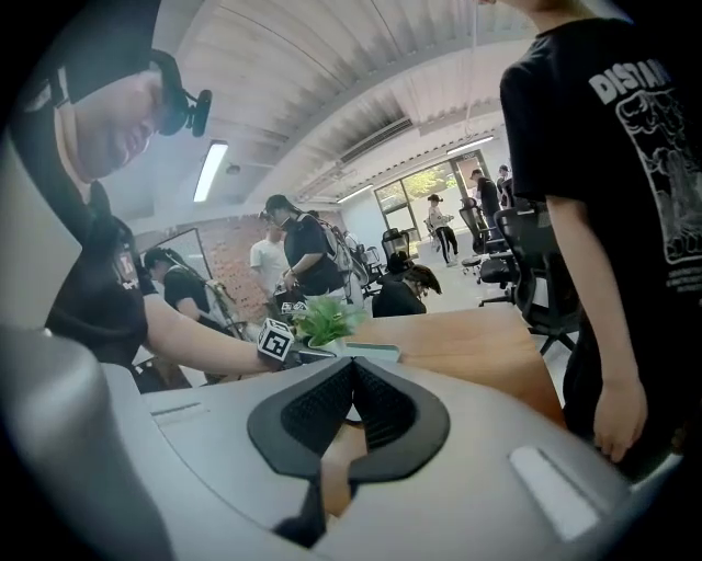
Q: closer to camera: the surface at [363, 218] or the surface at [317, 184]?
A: The surface at [317, 184]
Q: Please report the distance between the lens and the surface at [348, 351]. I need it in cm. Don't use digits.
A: Fifty-two centimetres
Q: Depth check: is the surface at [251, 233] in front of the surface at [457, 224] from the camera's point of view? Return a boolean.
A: True
